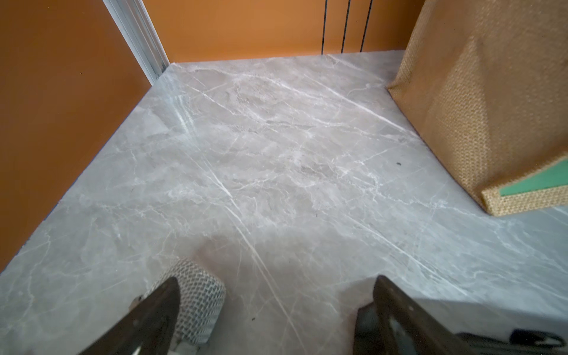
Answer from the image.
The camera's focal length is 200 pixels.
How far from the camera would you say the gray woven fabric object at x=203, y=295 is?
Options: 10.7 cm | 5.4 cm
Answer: 10.7 cm
